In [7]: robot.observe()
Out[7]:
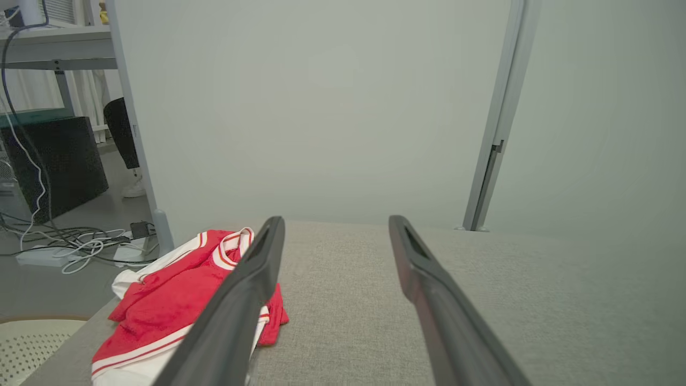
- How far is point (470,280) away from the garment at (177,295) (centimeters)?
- 34.9 centimetres
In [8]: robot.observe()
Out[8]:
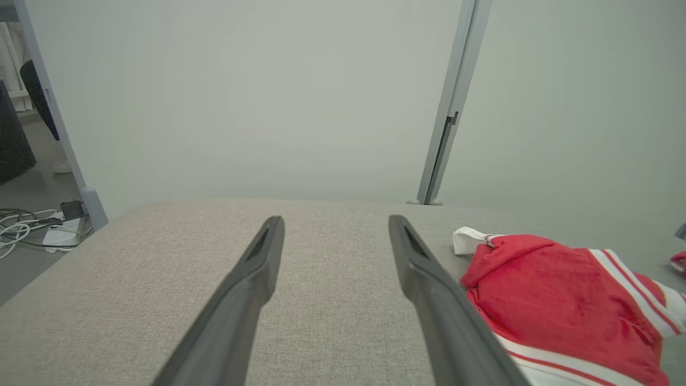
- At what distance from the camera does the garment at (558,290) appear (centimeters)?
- 22.0 centimetres
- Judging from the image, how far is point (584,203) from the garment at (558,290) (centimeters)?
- 83.5 centimetres
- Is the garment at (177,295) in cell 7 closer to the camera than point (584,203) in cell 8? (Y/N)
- Y
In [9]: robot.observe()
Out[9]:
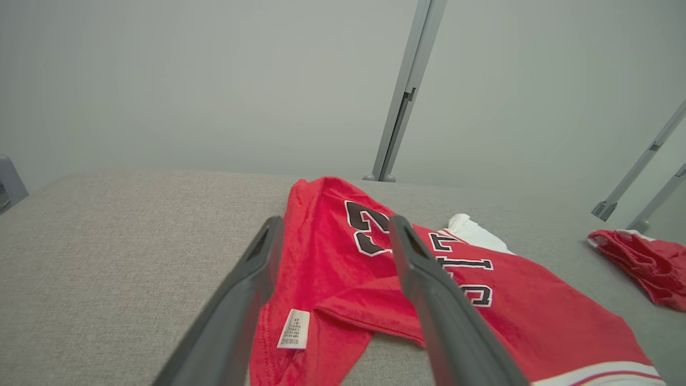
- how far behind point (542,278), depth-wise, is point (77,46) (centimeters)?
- 23.5 centimetres
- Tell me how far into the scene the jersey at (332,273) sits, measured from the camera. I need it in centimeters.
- 27.0 centimetres
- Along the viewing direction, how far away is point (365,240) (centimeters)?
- 29.7 centimetres
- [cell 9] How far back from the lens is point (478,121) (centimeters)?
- 77.5 centimetres
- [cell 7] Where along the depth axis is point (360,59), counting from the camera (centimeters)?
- 64.4 centimetres
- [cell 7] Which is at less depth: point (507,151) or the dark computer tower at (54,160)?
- Point (507,151)
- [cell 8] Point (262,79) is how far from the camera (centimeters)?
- 62.2 centimetres
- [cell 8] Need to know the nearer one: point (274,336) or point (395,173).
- Point (274,336)
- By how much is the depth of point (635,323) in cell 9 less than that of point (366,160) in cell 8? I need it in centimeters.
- 43.3 centimetres
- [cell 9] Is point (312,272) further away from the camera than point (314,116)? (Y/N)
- N
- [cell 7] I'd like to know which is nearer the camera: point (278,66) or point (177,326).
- Point (177,326)
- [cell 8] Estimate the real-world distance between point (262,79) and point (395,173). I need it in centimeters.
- 42.2 centimetres
